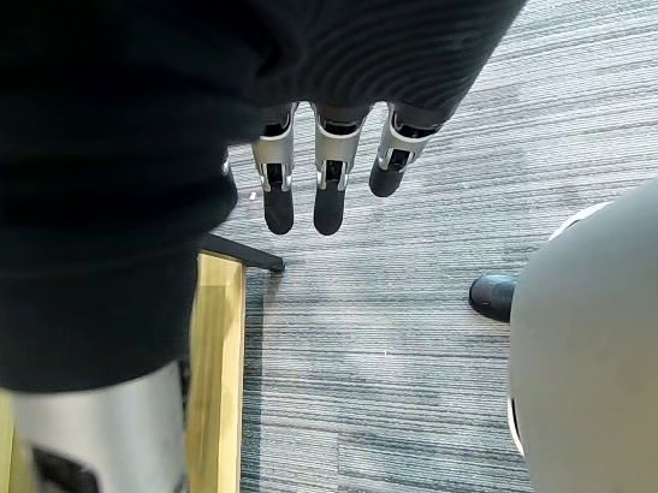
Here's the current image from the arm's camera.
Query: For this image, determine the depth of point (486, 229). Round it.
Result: Around 54 centimeters.
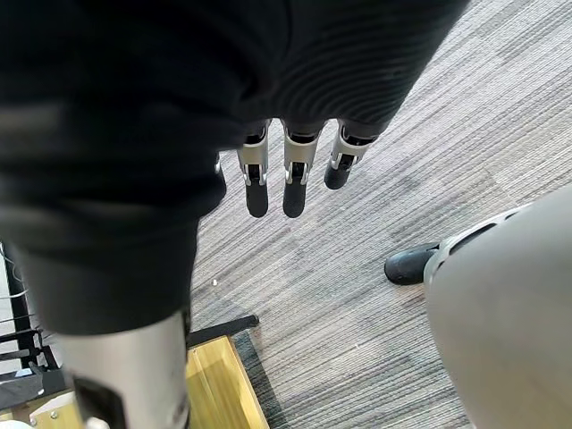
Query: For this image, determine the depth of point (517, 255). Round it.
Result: Around 12 centimeters.
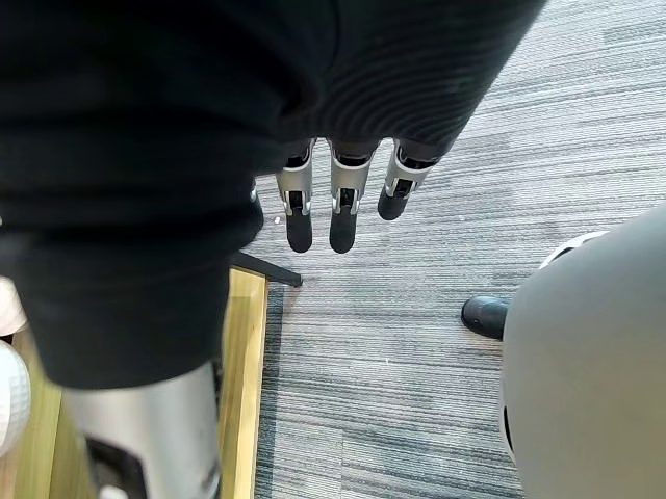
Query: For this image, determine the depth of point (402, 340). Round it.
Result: Around 55 centimeters.
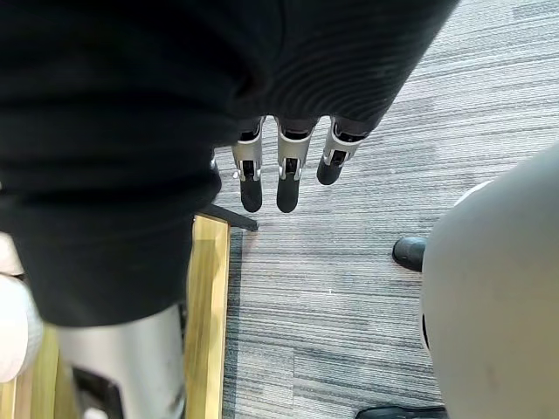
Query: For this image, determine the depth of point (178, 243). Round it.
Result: Around 6 centimeters.
